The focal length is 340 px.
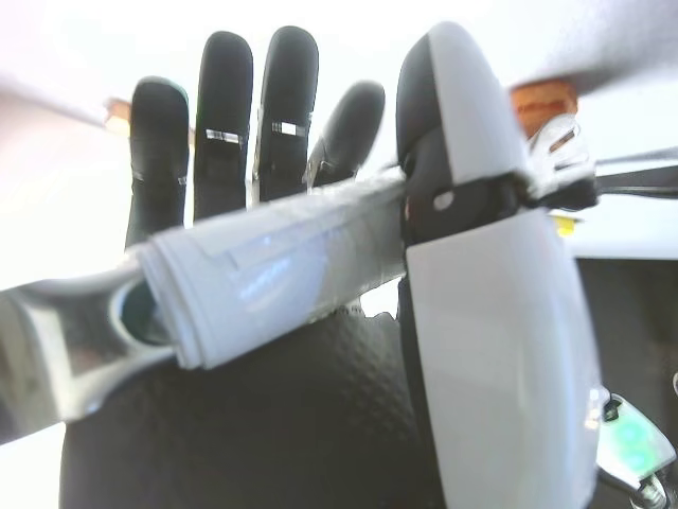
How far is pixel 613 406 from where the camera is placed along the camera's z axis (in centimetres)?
22.2

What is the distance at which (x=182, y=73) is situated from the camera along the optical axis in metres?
0.205

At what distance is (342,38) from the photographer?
160 millimetres

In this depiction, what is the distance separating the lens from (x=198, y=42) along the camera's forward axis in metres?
0.173

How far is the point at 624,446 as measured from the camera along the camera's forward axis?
22.1 centimetres

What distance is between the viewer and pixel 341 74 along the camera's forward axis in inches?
7.36

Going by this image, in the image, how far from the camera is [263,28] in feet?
0.519

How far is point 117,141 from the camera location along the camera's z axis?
0.323m

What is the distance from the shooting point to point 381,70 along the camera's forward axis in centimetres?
17.8
